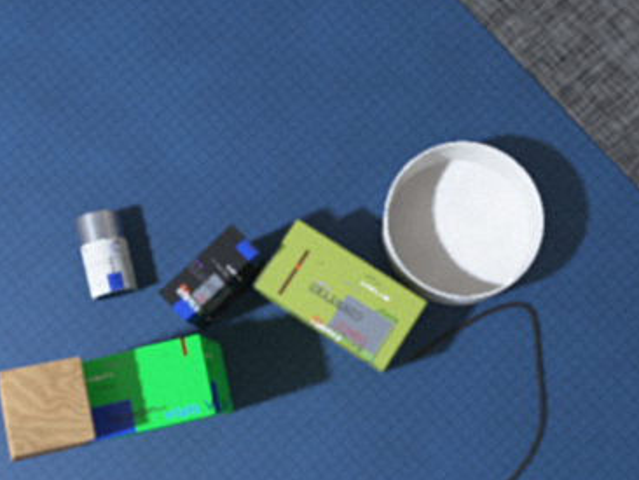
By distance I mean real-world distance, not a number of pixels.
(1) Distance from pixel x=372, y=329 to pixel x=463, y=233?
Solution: 12.1 centimetres
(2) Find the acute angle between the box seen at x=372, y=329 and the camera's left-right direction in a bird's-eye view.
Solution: 33 deg
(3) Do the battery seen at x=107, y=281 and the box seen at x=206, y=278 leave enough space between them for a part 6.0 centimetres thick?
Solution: no
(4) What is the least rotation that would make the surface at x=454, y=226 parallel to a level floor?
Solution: 0 deg
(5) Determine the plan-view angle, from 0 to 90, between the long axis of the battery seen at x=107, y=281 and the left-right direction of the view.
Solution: 76 deg
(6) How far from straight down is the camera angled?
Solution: 10 deg
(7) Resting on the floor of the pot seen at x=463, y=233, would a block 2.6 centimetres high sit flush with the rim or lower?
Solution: yes
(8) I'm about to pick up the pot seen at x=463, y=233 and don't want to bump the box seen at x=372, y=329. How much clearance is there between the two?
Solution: 0.9 centimetres
